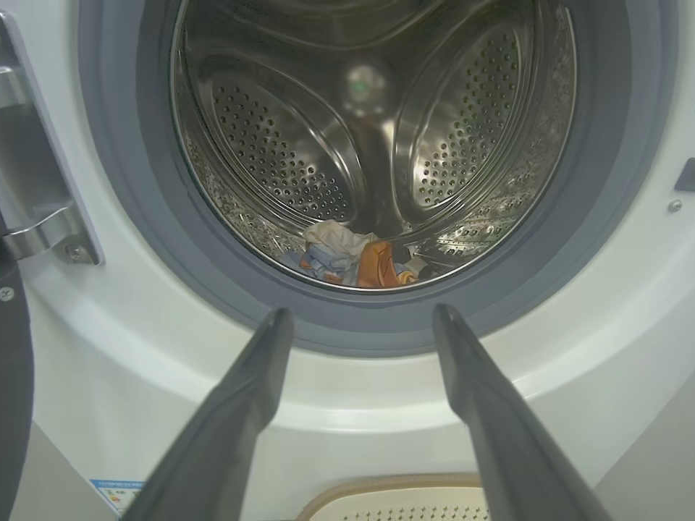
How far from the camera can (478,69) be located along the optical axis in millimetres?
501

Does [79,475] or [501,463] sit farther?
[79,475]

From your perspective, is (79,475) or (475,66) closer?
(79,475)

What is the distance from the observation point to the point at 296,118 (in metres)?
0.55

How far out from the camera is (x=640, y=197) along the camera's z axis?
22.1cm

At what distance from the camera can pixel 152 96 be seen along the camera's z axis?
0.712 feet

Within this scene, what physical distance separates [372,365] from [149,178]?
0.702 ft

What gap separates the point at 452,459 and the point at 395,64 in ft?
1.67

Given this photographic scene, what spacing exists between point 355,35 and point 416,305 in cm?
38.4

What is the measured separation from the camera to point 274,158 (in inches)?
22.87

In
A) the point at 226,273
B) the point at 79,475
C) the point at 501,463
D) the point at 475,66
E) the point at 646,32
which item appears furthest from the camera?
the point at 475,66

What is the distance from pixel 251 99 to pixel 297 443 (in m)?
0.47

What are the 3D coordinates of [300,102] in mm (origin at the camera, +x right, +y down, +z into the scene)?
(-69, -233, 534)

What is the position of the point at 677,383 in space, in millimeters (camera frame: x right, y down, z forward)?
(312, 116, 296)

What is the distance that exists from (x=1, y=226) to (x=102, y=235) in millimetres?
55

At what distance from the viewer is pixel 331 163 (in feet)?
1.91

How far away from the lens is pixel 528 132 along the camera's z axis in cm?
50.9

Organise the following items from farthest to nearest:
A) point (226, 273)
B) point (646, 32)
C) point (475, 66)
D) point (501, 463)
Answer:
point (475, 66)
point (226, 273)
point (646, 32)
point (501, 463)

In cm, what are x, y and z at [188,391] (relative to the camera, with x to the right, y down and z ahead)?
(-13.0, 10.8, 29.0)

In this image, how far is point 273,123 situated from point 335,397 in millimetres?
421

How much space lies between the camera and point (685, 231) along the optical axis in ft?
0.76

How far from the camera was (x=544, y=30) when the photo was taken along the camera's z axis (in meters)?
0.45
